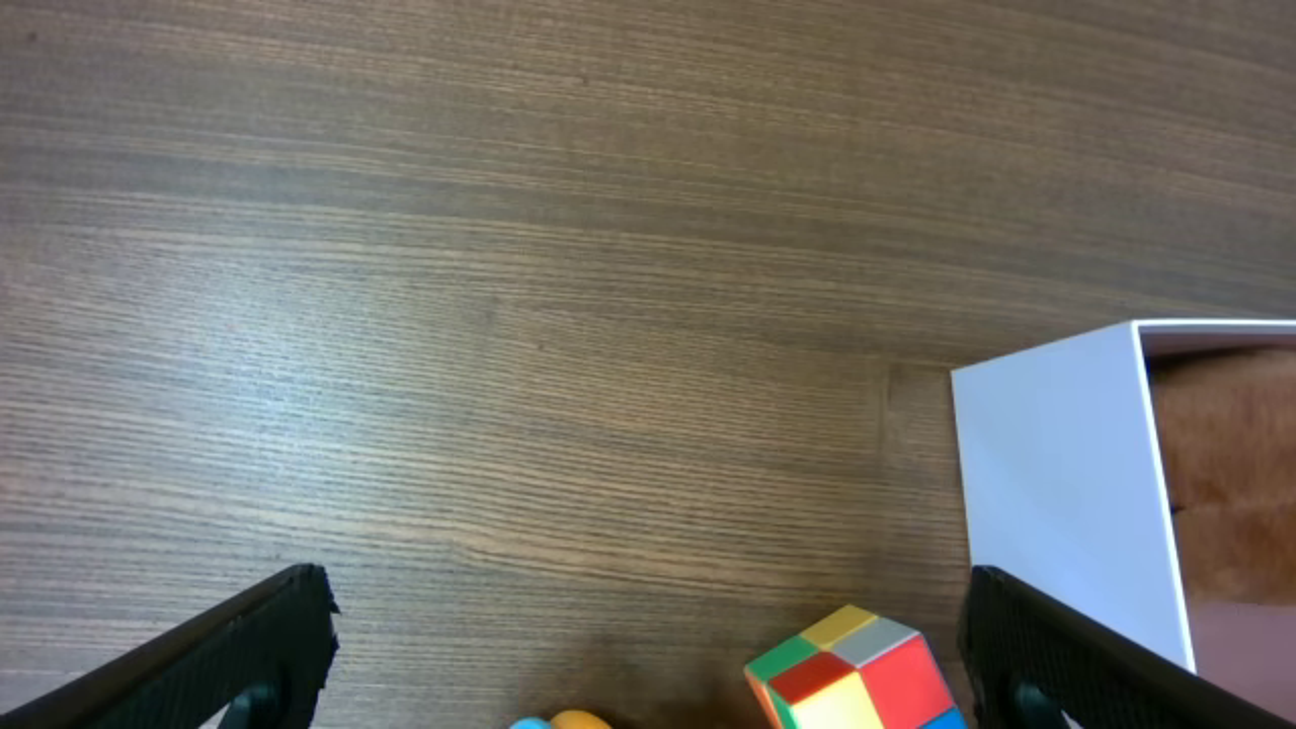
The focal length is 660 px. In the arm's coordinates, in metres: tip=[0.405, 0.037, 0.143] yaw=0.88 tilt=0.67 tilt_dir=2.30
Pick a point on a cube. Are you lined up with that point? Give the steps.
Cube: pixel (847, 677)
Where the gripper would land, going straight down: (593, 537)
Gap right in the picture ~ 0.077 m
Gap up in the picture ~ -0.039 m
Picture right, in the arm's axes = (cos(yaw), sin(yaw)) = (cos(0.88), sin(0.88)) = (0.637, 0.771)
Picture up, in the arm's axes = (-sin(yaw), cos(yaw)) = (-0.771, 0.637)
Move = gap right * picture right + gap up * picture up = 0.077 * (0.637, 0.771) + (-0.039) * (-0.771, 0.637) = (0.079, 0.035) m
Target = tip + move = (0.405, 0.037) + (0.079, 0.035) = (0.484, 0.072) m
Length of the move = sqrt(0.079**2 + 0.035**2) = 0.086 m
Lined up (within 0.02 m)? 0.086 >= 0.02, so no
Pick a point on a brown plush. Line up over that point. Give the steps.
Brown plush: pixel (1222, 393)
Where the gripper would land, going straight down: (593, 537)
Gap right in the picture ~ 0.200 m
Gap up in the picture ~ 0.050 m
Picture right, in the arm's axes = (cos(yaw), sin(yaw)) = (cos(0.88), sin(0.88)) = (0.637, 0.771)
Picture up, in the arm's axes = (-sin(yaw), cos(yaw)) = (-0.771, 0.637)
Move = gap right * picture right + gap up * picture up = 0.200 * (0.637, 0.771) + 0.050 * (-0.771, 0.637) = (0.089, 0.186) m
Target = tip + move = (0.405, 0.037) + (0.089, 0.186) = (0.494, 0.223) m
Length of the move = sqrt(0.089**2 + 0.186**2) = 0.206 m
Lined up to begin with (within 0.02 m)? 0.206 >= 0.02, so no
